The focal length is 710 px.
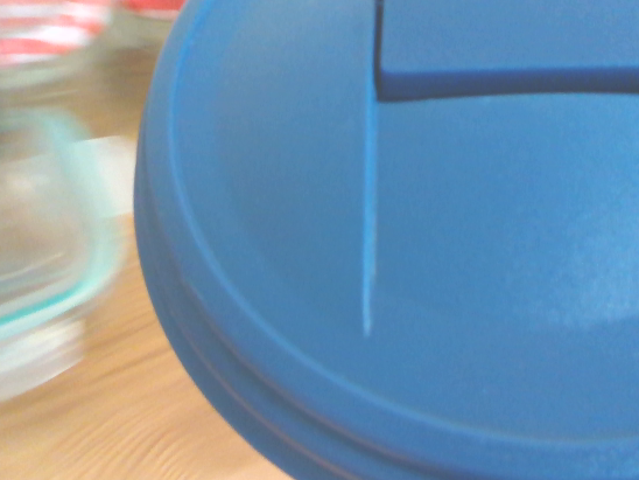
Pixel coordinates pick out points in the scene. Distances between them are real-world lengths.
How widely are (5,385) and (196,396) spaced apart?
3.62 inches

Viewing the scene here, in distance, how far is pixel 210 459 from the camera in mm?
355

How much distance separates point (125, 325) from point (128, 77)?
0.168m

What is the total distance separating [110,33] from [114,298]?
0.164m

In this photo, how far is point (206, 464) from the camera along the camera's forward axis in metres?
0.354

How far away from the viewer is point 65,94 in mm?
420

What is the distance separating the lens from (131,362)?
37.7cm

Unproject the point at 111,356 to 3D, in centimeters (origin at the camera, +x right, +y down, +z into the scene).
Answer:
(-11.0, 6.2, 37.9)

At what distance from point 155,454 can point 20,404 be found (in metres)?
0.075

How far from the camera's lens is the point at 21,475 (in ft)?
1.154

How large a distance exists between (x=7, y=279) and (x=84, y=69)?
14.8 cm

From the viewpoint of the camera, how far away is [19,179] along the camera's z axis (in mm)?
362

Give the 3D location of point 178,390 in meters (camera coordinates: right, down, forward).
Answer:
(-0.073, 0.078, 0.370)

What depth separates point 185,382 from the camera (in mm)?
372

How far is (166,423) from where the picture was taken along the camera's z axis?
0.363 m

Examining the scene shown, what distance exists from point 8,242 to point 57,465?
112 mm

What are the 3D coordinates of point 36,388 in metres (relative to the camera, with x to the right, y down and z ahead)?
(-0.145, 0.076, 0.371)

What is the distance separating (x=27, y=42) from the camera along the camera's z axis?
0.384m
